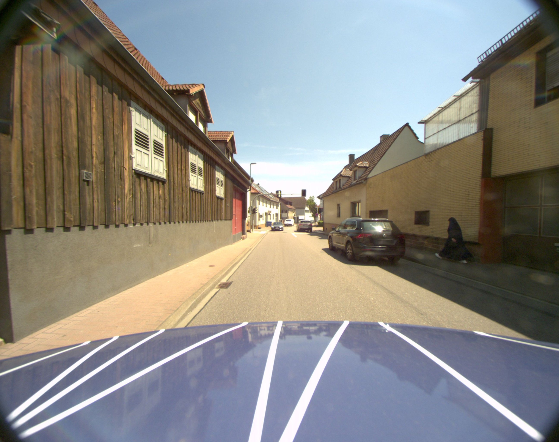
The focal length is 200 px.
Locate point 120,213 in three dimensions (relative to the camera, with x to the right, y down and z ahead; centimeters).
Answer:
(-306, -19, 375)

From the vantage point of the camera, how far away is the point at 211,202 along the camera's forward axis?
27.8ft

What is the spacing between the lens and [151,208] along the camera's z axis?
4.63 meters

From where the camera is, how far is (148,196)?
455 cm

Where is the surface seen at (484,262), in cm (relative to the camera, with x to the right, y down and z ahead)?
(664, 129, 640)

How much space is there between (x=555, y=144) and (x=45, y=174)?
1019 centimetres

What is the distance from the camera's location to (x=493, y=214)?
6284mm

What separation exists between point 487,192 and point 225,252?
10.1 meters

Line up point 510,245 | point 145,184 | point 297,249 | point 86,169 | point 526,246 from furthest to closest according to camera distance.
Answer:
point 297,249
point 510,245
point 526,246
point 145,184
point 86,169

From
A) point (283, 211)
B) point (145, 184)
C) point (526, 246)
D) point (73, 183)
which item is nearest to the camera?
point (73, 183)

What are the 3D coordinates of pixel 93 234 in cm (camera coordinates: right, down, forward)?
(-309, 19, 324)

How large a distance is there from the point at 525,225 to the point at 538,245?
2.39 feet

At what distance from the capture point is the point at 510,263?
6.16 meters

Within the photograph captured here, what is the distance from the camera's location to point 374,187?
44.4 ft

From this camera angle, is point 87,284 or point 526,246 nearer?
point 87,284

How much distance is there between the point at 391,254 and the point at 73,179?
23.4 ft

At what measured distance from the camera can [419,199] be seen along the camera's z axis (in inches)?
362

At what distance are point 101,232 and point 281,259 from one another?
240 inches

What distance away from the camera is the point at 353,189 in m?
16.8

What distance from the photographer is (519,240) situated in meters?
5.91

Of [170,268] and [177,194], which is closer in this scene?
[170,268]

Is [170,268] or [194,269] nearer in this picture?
[170,268]

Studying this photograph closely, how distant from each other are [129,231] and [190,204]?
2669 millimetres
